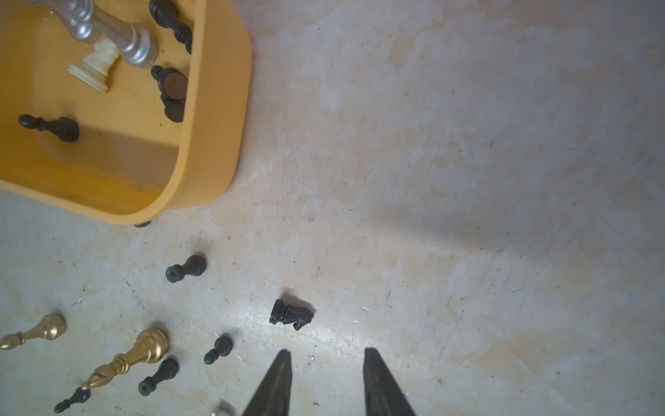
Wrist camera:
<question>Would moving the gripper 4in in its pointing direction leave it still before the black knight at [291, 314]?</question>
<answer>No</answer>
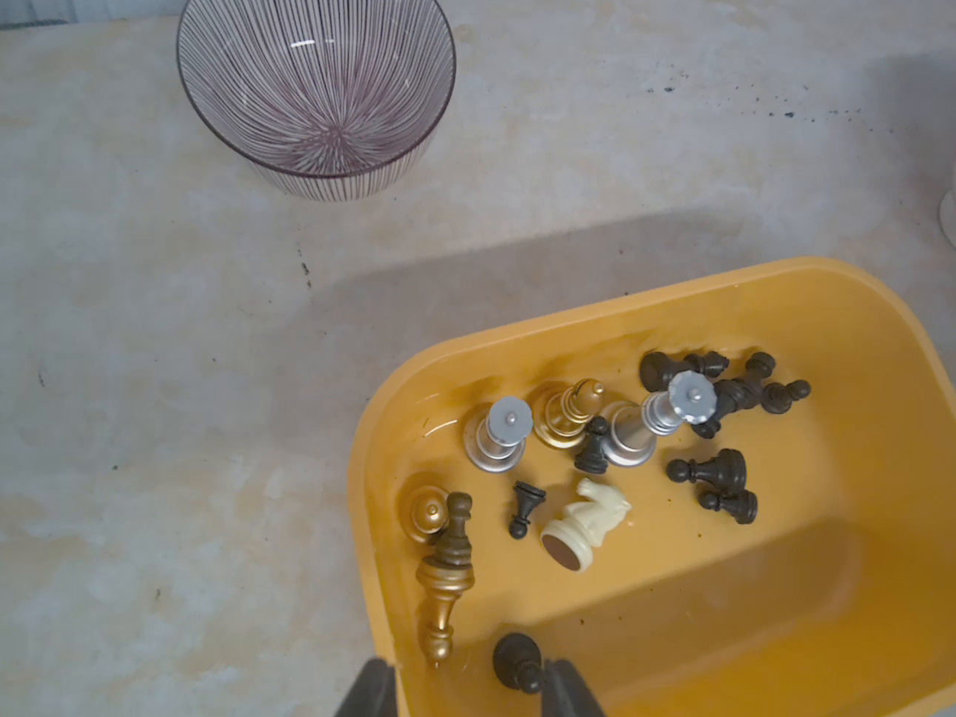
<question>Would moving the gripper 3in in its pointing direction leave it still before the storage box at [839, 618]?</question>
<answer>Yes</answer>
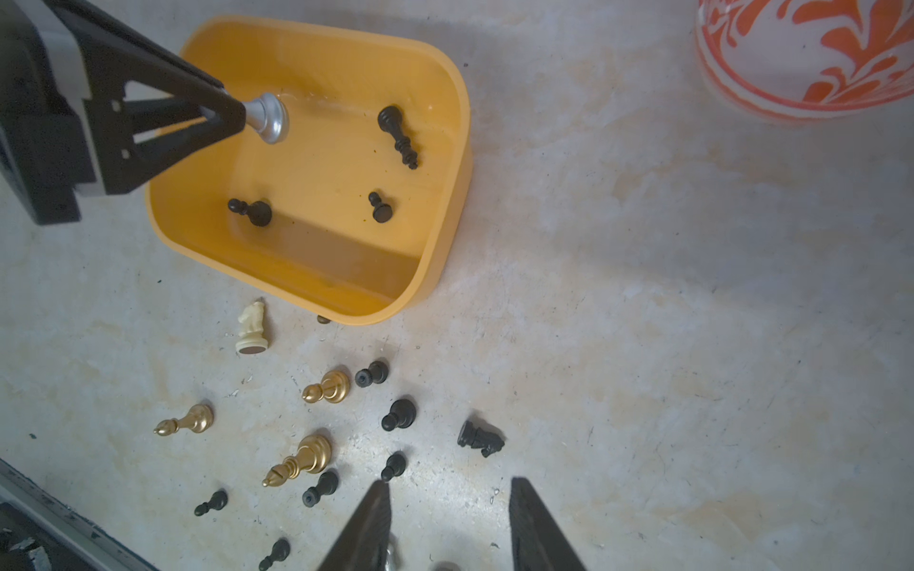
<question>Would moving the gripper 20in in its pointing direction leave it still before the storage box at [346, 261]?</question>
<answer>No</answer>
